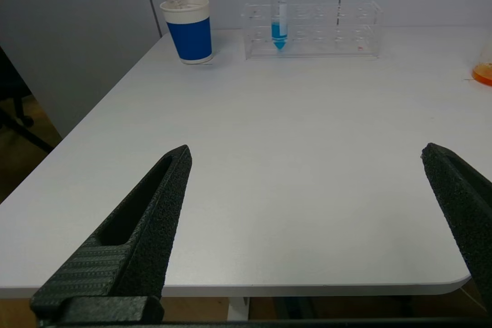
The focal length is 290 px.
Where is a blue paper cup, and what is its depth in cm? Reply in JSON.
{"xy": [187, 18], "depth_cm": 46.7}
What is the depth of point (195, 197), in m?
0.286
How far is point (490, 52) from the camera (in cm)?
43.0
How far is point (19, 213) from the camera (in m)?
0.276
